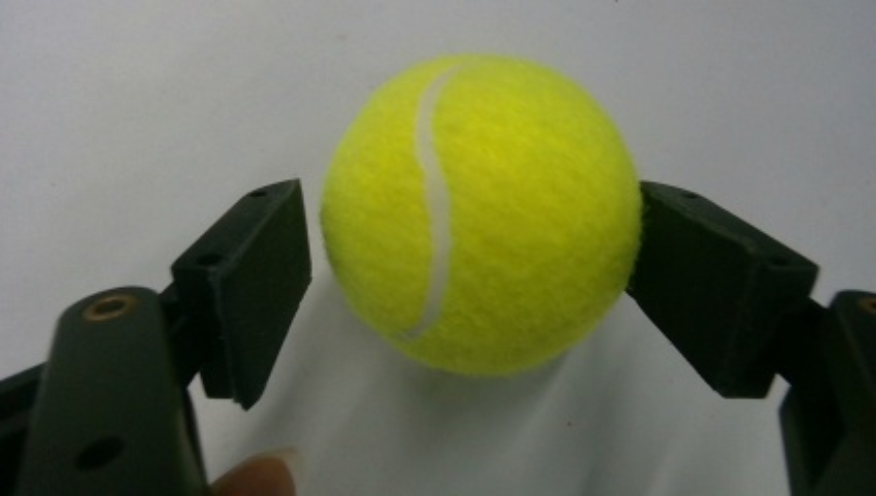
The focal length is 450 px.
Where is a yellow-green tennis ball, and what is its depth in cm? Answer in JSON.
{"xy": [482, 201], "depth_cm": 6.9}
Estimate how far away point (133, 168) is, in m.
0.131
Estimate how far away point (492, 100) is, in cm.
7.3
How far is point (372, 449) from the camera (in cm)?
11.2
